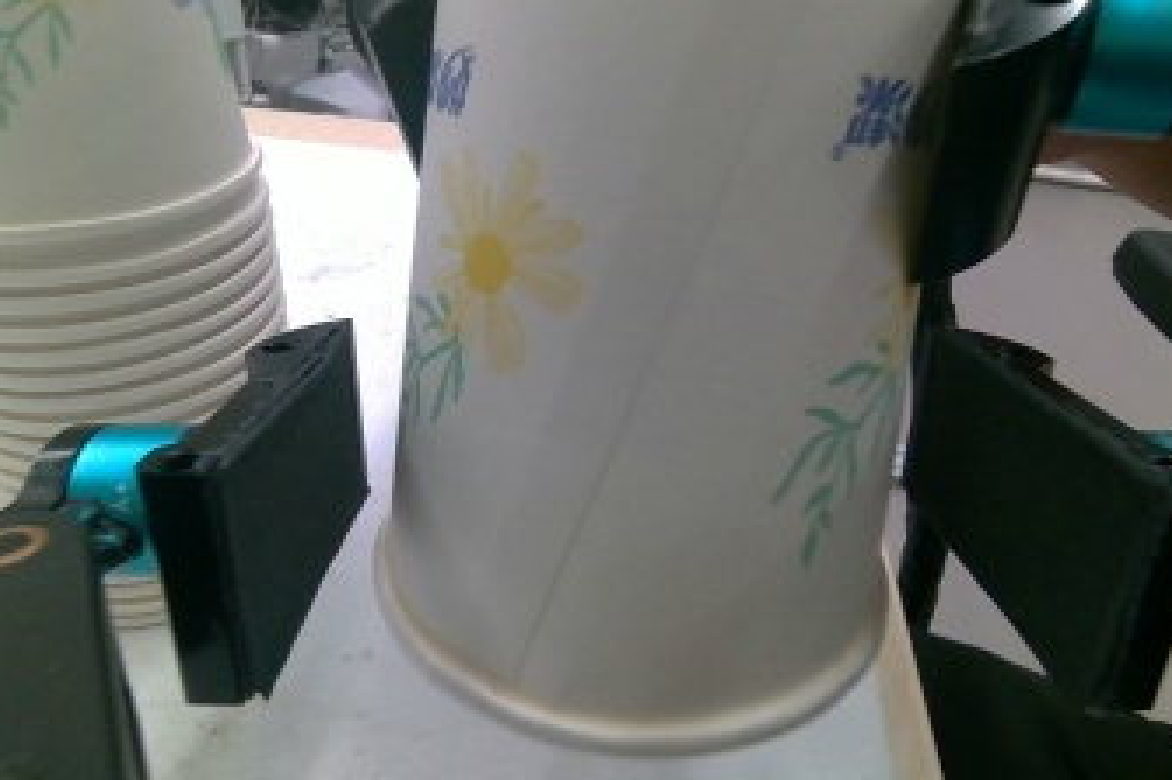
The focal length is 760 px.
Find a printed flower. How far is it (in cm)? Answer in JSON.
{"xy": [509, 243], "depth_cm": 8.1}
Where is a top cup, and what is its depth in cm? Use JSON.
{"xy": [29, 71], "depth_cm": 12.0}
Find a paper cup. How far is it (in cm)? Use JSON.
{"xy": [631, 575], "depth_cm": 8.6}
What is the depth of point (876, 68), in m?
0.07
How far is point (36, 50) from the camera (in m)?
0.12
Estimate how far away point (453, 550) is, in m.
0.09
